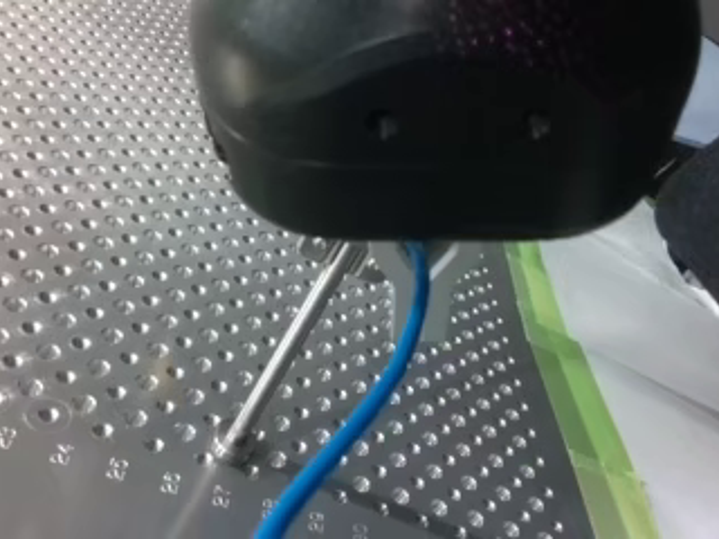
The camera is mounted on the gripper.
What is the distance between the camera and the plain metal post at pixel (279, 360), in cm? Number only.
25.3
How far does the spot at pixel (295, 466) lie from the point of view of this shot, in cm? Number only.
29.0
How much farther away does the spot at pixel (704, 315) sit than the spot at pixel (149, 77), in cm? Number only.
23.4
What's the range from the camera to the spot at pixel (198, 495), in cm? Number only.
25.8
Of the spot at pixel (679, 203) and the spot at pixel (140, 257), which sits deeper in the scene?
spot at pixel (679, 203)
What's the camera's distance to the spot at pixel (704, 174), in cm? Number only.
85.4
